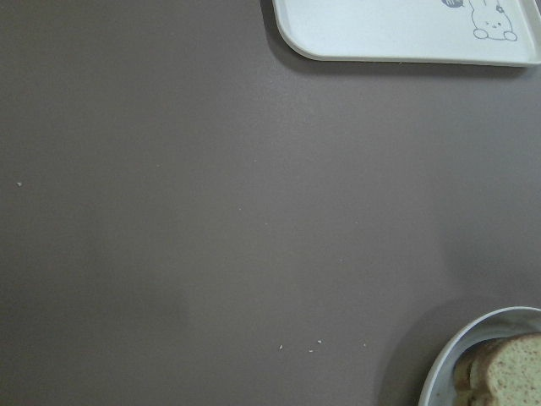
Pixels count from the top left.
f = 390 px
The distance between the lens and the point at [116, 139] is 270 millimeters.
In camera coordinates, the point at [143, 204] has a depth of 264 millimeters.
The point at [193, 257] sits 264 millimeters from the camera.
Comparing the point at [188, 22] and the point at [239, 361], the smaller distance from the camera belongs to the point at [239, 361].
The estimated depth of the point at [26, 260] from the camera is 236 millimeters.
From the point at [239, 361] to the point at [26, 260] it is 145 millimeters.
Along the camera's viewing axis, the point at [153, 216] is 264 millimeters out.
The distance separating the point at [193, 257] and the point at [153, 216] is roughly 38 millimeters.
